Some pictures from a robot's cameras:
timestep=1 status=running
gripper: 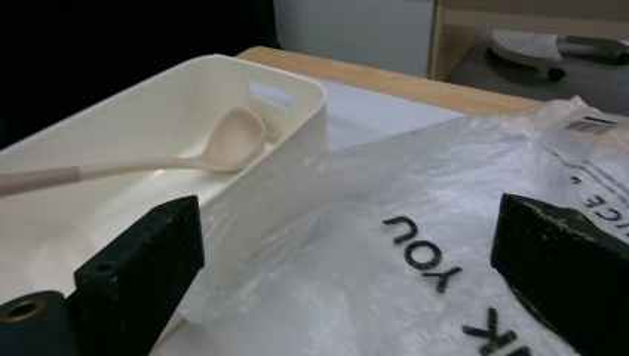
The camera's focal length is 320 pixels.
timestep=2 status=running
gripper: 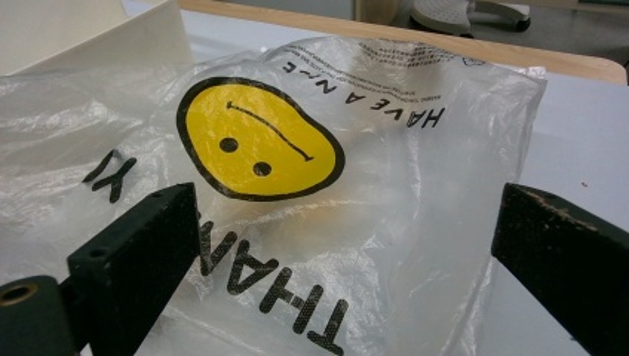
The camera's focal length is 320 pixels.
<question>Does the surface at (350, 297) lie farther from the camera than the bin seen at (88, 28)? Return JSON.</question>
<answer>{"value": false}</answer>
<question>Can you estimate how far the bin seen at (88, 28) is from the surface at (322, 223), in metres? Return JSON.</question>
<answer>{"value_m": 0.398}</answer>
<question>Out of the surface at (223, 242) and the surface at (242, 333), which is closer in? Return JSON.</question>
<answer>{"value": "surface at (242, 333)"}</answer>
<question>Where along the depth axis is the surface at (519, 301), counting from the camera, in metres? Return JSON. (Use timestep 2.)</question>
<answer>{"value_m": 0.178}</answer>
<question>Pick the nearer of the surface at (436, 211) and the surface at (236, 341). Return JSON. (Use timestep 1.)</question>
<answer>{"value": "surface at (236, 341)"}</answer>
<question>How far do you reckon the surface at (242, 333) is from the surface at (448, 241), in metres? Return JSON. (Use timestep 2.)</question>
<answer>{"value_m": 0.136}</answer>
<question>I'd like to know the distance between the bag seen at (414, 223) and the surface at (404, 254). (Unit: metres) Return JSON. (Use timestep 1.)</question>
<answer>{"value_m": 0.033}</answer>
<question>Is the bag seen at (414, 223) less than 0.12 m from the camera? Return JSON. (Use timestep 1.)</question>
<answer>{"value": false}</answer>
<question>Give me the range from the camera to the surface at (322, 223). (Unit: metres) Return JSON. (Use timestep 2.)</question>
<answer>{"value_m": 0.222}</answer>
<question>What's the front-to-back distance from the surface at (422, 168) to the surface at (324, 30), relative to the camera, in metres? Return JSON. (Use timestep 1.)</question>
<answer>{"value_m": 1.327}</answer>
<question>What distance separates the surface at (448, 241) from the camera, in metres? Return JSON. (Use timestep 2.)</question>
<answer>{"value_m": 0.205}</answer>
